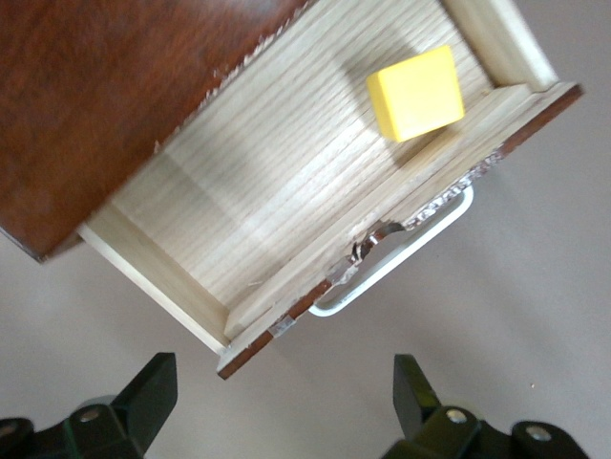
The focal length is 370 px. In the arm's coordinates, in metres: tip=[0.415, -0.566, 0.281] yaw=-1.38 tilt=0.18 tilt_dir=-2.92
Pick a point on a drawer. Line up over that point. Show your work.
Drawer: pixel (260, 207)
Where the gripper would land: (295, 257)
Offset right in the image ≈ -0.029 m
Offset up in the image ≈ 0.041 m
Image right, in the arm's axes = (cos(yaw), sin(yaw)) = (cos(-1.38), sin(-1.38)) = (0.190, -0.982)
Image up, in the arm's axes = (-sin(yaw), cos(yaw)) = (0.982, 0.190)
Move = offset right × image right + offset up × image up = -0.029 × (0.190, -0.982) + 0.041 × (0.982, 0.190) = (0.035, 0.036) m
Target = tip + move = (0.415, -0.566) + (0.035, 0.036) = (0.450, -0.530) m
Length of the move = √(0.035² + 0.036²) = 0.050 m
Lined up already (within 0.02 m)? 0.050 ≥ 0.02, so no
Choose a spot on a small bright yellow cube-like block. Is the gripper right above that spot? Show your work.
Small bright yellow cube-like block: pixel (414, 93)
Where the gripper would land: (295, 257)
Offset right in the image ≈ 0.085 m
Offset up in the image ≈ 0.127 m
Image right, in the arm's axes = (cos(yaw), sin(yaw)) = (cos(-1.38), sin(-1.38)) = (0.190, -0.982)
Image up, in the arm's axes = (-sin(yaw), cos(yaw)) = (0.982, 0.190)
Move = offset right × image right + offset up × image up = 0.085 × (0.190, -0.982) + 0.127 × (0.982, 0.190) = (0.141, -0.059) m
Target = tip + move = (0.415, -0.566) + (0.141, -0.059) = (0.556, -0.625) m
Length of the move = √(0.141² + (-0.059)²) = 0.153 m
Lined up (within 0.02 m)? 0.153 ≥ 0.02, so no
